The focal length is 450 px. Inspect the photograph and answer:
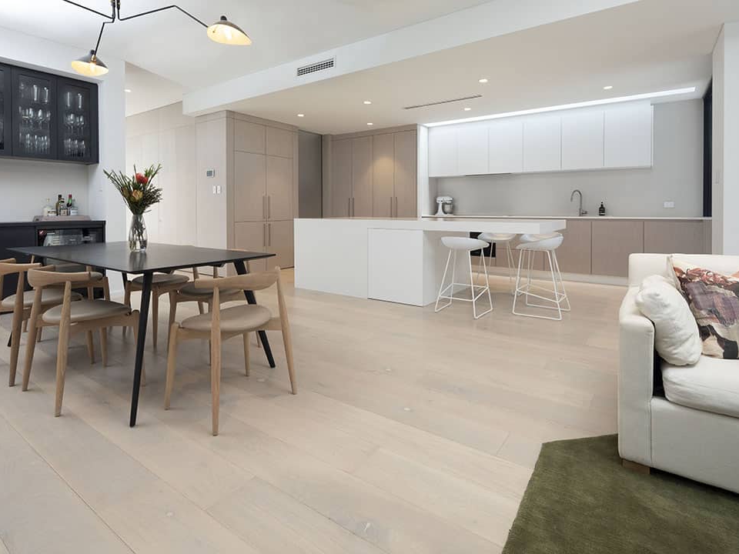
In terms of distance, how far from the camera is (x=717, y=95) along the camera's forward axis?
3923mm

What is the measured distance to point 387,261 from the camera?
4.79 meters

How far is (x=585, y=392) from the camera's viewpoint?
244 centimetres

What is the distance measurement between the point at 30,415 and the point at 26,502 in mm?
826

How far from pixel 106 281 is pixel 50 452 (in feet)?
5.41

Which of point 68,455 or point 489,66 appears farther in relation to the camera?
point 489,66

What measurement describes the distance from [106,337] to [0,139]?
9.39 ft

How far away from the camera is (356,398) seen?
7.79 feet

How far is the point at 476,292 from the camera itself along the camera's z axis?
17.7ft

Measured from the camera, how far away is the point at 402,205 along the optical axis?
7.96 metres

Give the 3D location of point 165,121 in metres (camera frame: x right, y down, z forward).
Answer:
(-3.45, -2.65, 7.76)

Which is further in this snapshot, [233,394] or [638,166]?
[638,166]

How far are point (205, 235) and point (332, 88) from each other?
3187 millimetres

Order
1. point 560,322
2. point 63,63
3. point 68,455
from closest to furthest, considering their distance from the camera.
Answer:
point 68,455 < point 560,322 < point 63,63

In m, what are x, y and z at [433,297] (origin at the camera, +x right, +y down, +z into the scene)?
(0.67, 0.22, 4.77)

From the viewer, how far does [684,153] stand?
19.0 feet

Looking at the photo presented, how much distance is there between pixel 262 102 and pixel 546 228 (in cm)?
430

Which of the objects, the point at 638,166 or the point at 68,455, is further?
the point at 638,166

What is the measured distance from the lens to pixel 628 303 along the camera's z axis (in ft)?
6.17

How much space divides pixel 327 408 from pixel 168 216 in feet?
21.9

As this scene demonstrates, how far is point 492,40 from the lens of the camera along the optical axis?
155 inches

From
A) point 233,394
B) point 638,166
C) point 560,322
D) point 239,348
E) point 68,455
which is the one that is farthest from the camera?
point 638,166

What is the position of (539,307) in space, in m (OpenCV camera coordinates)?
(1.73, 0.31, 4.57)
